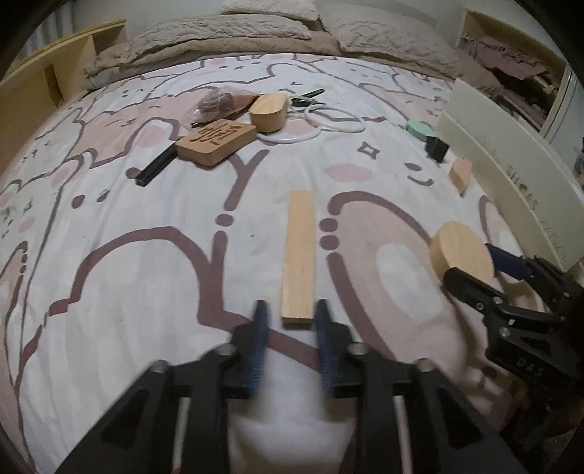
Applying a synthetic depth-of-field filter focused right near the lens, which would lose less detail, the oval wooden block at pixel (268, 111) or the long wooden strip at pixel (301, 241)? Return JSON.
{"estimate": "the long wooden strip"}
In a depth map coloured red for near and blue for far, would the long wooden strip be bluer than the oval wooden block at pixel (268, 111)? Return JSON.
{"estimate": "no"}
